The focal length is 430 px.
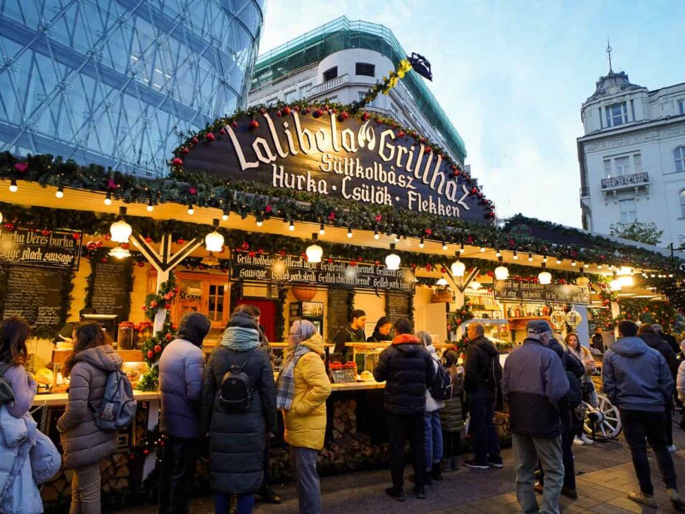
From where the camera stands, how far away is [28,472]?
292cm

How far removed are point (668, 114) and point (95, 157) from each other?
39.5 m

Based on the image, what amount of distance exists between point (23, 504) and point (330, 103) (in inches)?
274

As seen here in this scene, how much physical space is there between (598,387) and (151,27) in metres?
32.8

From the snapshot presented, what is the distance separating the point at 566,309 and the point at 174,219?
9.12 meters

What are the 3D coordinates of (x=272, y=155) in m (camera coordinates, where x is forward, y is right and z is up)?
(6.81, -1.12, 1.62)

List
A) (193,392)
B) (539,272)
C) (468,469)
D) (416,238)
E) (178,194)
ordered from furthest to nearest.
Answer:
(539,272), (416,238), (468,469), (178,194), (193,392)

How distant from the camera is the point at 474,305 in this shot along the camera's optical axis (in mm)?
8915

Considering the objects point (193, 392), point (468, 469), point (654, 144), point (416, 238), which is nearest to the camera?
point (193, 392)

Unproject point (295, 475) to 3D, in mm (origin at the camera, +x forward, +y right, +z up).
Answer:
(3800, -416, -1936)

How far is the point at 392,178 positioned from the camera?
8188 mm

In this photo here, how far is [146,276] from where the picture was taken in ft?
30.0

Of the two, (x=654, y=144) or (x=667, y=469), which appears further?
(x=654, y=144)

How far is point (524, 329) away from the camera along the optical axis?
1120 centimetres

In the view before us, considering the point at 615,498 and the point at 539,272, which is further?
the point at 539,272

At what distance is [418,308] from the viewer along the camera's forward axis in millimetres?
12694

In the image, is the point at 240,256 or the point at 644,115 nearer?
the point at 240,256

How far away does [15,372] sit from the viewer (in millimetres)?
2878

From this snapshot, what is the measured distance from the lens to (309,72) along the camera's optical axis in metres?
36.6

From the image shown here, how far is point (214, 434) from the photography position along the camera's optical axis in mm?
3334

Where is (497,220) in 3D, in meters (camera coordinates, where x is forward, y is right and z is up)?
(10.86, 3.88, 0.93)

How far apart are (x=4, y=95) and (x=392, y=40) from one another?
2914cm

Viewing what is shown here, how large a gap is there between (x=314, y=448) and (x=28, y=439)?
214 cm
